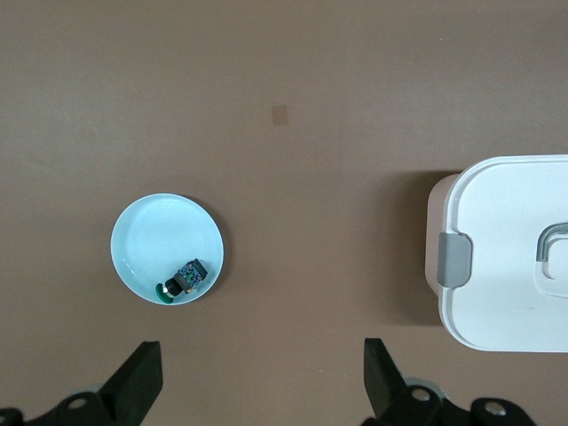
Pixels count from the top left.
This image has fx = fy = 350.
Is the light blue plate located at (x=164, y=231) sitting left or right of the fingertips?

Left.

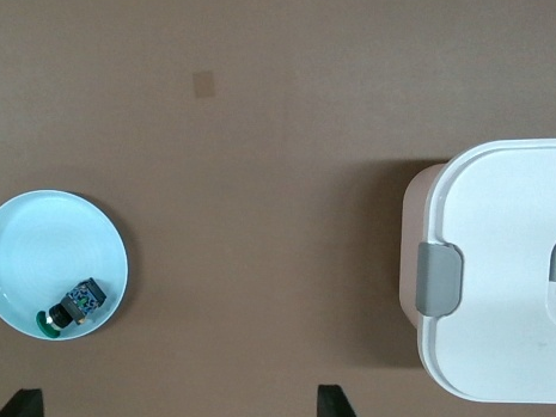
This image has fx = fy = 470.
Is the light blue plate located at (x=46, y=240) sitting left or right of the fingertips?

Left.

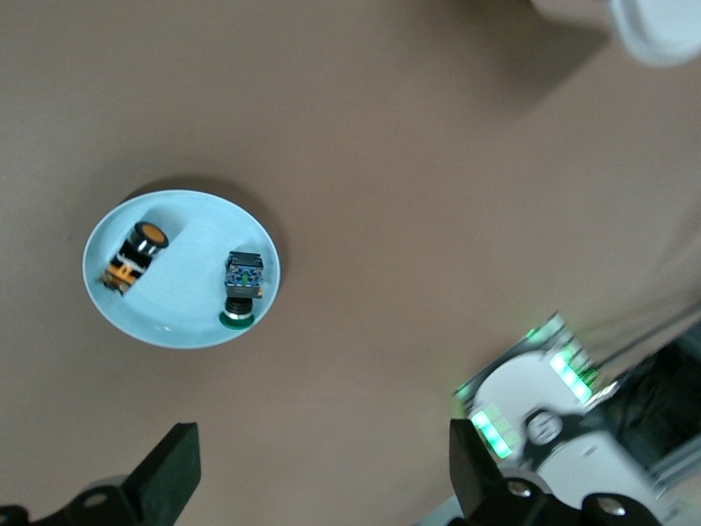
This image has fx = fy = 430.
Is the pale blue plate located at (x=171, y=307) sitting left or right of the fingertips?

Left.

